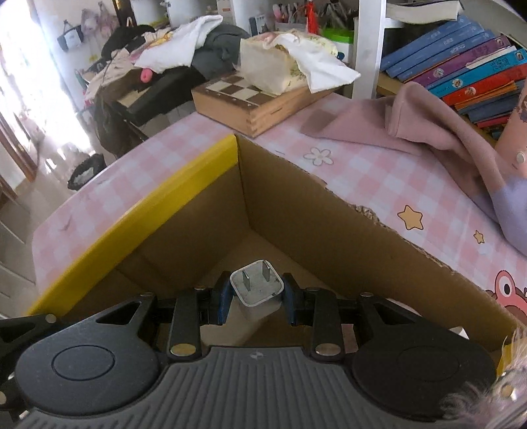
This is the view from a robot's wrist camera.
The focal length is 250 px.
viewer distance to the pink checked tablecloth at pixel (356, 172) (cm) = 29
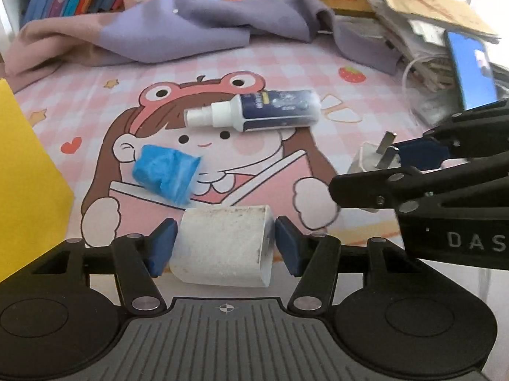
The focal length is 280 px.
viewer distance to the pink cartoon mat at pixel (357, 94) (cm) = 28
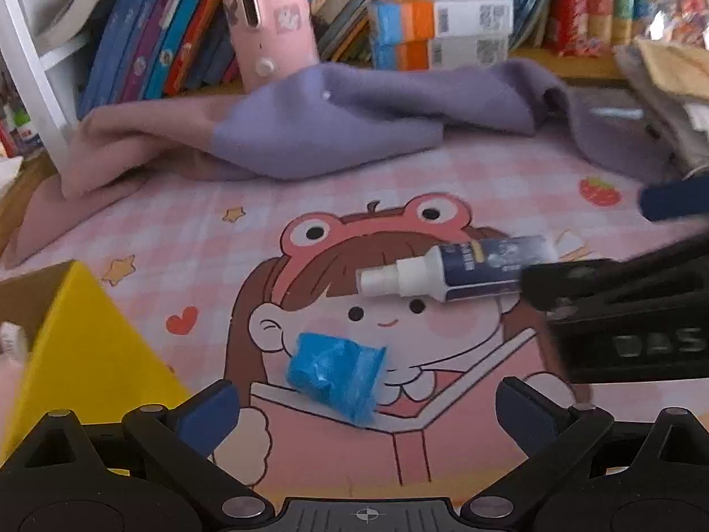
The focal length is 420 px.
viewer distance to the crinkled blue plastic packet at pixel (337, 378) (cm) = 21
